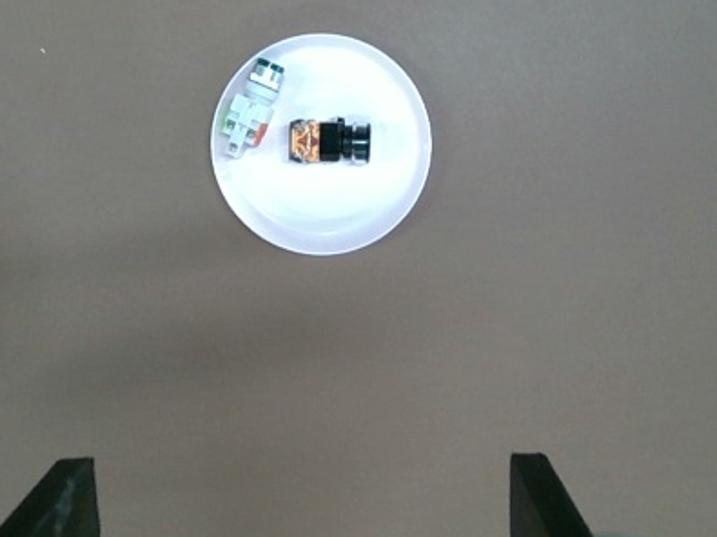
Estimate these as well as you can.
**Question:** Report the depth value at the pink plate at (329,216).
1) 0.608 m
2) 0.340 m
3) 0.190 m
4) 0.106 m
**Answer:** 1

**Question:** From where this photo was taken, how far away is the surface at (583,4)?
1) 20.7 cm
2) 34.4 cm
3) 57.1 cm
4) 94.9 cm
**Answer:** 3

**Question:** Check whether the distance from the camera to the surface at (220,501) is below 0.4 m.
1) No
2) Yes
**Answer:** 1

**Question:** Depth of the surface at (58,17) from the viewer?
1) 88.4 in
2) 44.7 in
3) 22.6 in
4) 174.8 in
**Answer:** 3

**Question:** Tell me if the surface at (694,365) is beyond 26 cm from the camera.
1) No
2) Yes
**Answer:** 2

